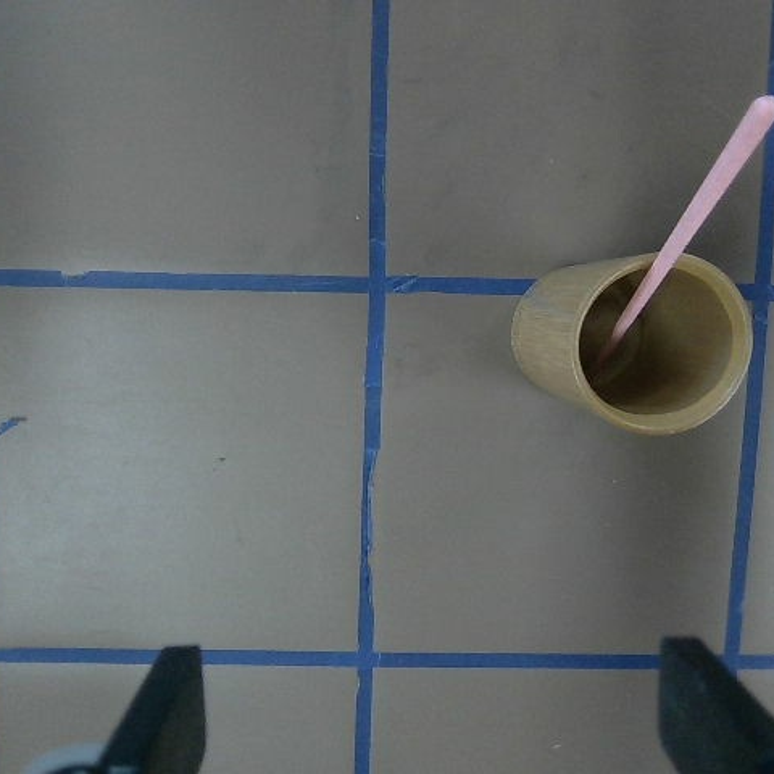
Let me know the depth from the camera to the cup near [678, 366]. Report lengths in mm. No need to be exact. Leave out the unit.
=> 394
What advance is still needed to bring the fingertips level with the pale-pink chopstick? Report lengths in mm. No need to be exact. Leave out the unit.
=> 98
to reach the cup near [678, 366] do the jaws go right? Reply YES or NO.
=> YES
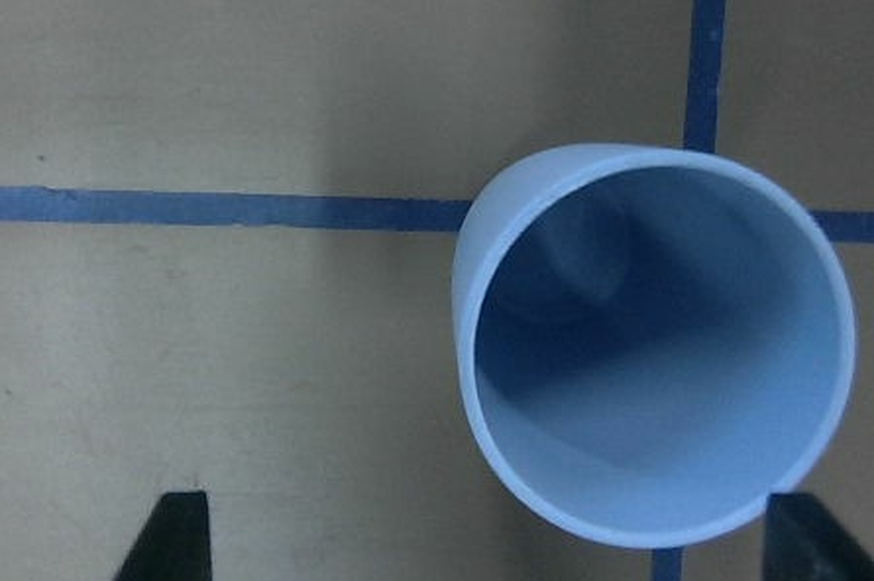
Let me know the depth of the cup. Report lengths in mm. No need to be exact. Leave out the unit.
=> 263
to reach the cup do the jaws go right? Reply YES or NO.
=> YES
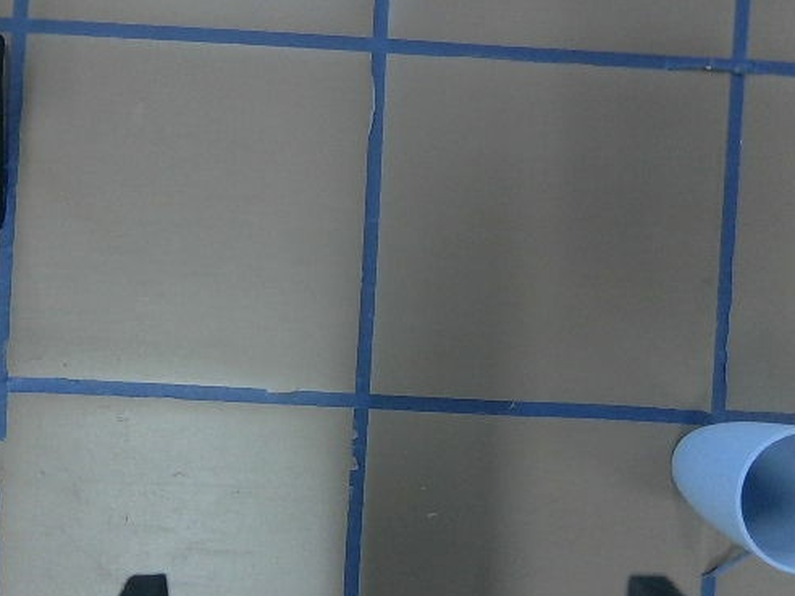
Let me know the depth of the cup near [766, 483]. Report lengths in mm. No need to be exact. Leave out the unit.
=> 491
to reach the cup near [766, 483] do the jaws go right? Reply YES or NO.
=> YES
